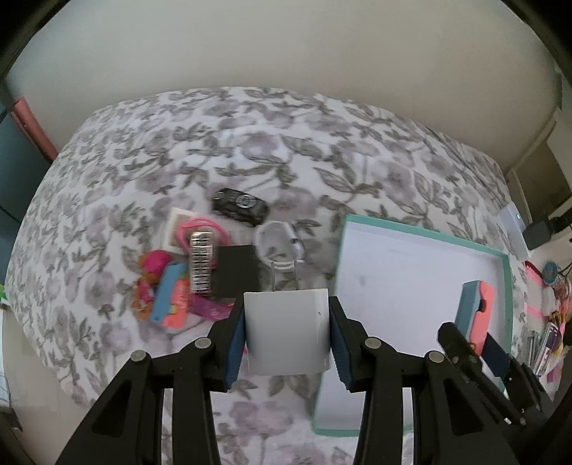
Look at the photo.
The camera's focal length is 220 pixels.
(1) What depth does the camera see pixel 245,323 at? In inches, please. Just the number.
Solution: 4.0
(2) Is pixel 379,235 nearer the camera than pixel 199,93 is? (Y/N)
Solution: Y.
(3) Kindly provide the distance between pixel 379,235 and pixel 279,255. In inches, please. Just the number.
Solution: 4.9
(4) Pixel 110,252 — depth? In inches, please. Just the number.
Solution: 9.7
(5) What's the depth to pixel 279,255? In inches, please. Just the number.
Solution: 9.7
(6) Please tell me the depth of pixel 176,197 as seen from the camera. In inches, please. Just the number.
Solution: 11.0
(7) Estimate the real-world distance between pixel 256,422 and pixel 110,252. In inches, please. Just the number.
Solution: 11.6
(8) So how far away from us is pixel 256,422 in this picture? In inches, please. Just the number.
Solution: 6.9
